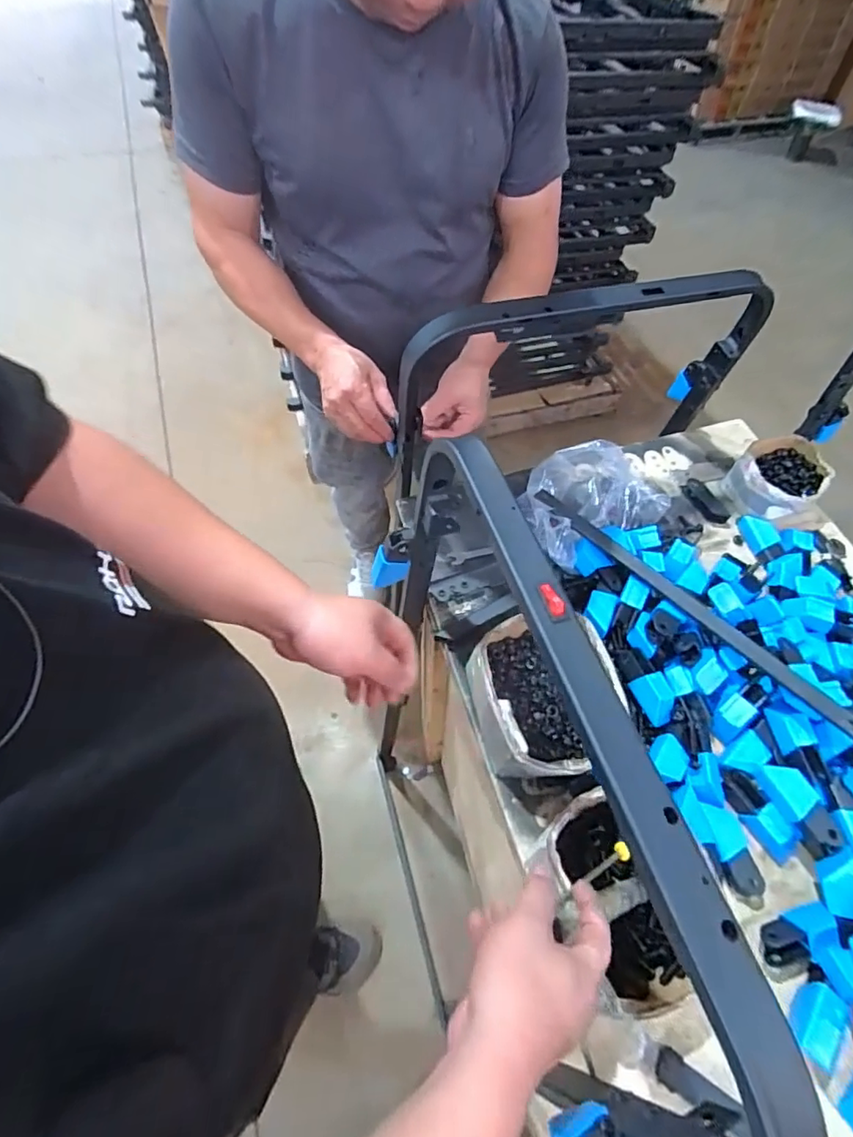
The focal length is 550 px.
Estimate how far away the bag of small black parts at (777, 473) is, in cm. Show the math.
Endpoints: (724, 478), (833, 478)
Actual size ~ 16.3 cm
Apparent size = 833 - 724 = 109 px
Distance = focal length * actual size / apparent size = 550 * 16.3 / 109 = 82.2 cm
